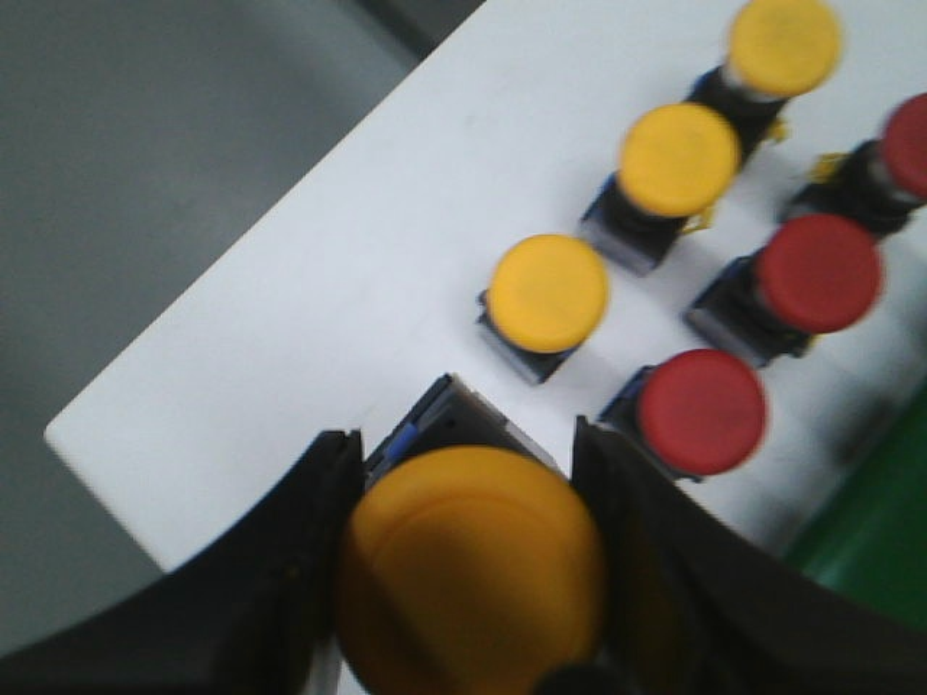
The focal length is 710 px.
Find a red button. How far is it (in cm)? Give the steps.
Location: (703, 401)
Opposite edges: (638, 411), (765, 411)
Apparent size = 765 - 638 = 127 px
Physical size ≈ 3.7 cm
Distance = focal length × physical size / apparent size = 710 × 3.7 / 127 = 20.7 cm
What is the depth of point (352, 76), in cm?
114.4
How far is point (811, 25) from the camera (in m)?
0.238
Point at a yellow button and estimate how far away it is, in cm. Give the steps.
Location: (784, 47)
Opposite edges: (729, 49), (839, 49)
Apparent size = 839 - 729 = 110 px
Physical size ≈ 3.6 cm
Distance = focal length × physical size / apparent size = 710 × 3.6 / 110 = 23.2 cm
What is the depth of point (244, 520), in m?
0.088
